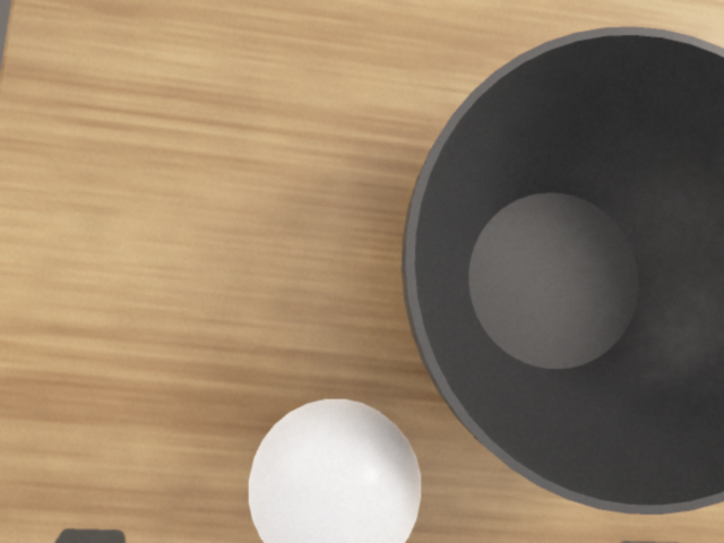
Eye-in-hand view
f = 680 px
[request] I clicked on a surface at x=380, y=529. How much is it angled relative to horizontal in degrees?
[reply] 30
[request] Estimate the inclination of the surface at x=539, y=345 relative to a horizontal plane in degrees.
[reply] 0
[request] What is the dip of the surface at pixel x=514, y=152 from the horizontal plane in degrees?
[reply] 51
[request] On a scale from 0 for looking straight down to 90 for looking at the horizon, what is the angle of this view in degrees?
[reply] 8
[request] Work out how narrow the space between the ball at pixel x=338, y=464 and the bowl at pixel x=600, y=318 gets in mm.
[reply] 21
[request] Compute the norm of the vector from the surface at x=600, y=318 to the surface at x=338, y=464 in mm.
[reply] 124
